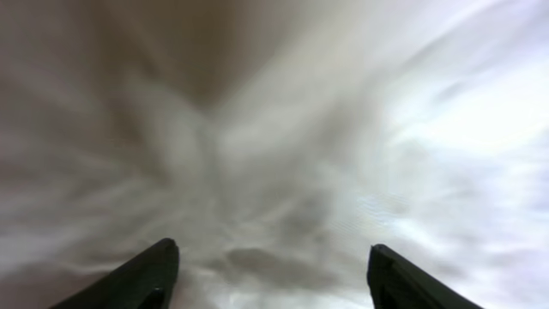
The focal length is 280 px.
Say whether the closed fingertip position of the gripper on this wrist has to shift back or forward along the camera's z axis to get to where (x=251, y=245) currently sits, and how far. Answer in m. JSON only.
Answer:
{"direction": "forward", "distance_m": 0.041}

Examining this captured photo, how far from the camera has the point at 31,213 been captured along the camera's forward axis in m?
0.11

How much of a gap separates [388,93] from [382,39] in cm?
2.1

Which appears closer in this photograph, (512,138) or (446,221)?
(512,138)

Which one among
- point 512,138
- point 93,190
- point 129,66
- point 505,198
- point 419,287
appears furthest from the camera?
point 505,198

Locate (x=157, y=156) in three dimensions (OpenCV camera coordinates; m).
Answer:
(-0.045, 0.000, 0.105)

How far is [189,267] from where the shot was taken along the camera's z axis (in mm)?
138

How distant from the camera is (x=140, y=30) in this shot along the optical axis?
83mm

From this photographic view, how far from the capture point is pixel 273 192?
122mm

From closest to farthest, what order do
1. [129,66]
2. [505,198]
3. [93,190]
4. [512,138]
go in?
[129,66]
[93,190]
[512,138]
[505,198]

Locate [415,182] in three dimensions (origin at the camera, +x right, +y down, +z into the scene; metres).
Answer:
(0.067, 0.013, 0.133)

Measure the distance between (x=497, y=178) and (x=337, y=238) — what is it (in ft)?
0.29

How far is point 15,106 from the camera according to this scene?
0.09 meters

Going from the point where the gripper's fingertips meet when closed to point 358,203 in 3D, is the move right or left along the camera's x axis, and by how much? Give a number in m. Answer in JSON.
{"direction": "right", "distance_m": 0.041}

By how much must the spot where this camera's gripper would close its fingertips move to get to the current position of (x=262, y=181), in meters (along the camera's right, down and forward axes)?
(-0.005, -0.023, 0.023)

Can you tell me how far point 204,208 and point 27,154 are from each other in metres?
0.07

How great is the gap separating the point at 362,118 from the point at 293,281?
0.330ft

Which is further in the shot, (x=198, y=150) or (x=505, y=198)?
(x=505, y=198)

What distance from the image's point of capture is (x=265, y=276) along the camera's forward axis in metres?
0.15

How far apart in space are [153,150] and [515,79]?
14.7cm

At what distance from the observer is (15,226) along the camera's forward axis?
0.361 ft

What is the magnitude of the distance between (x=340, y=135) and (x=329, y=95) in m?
0.02

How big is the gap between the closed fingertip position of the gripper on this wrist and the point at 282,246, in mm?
47

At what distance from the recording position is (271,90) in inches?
3.89

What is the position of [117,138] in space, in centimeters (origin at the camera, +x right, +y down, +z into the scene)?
(-5.6, -0.6, 9.9)

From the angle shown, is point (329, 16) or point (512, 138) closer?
point (329, 16)

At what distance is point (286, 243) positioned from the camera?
14.0cm
